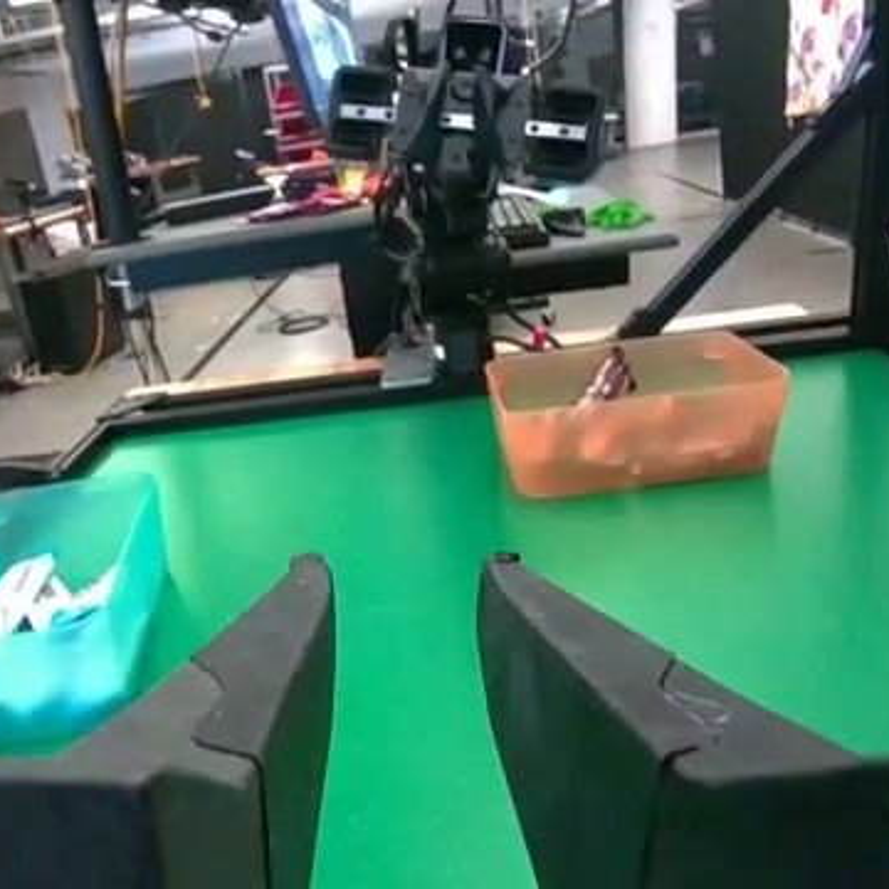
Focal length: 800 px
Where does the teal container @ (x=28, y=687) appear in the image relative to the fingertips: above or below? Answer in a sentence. In the image, the teal container @ (x=28, y=687) is below the fingertips.
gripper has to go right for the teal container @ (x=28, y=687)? no
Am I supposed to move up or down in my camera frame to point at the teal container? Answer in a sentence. Per the wrist feed, pointing the jaws at the teal container needs a move down.
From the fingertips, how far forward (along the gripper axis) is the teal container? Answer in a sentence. Along the tool axis, the teal container sits beyond the tool tip by 0.221 metres.
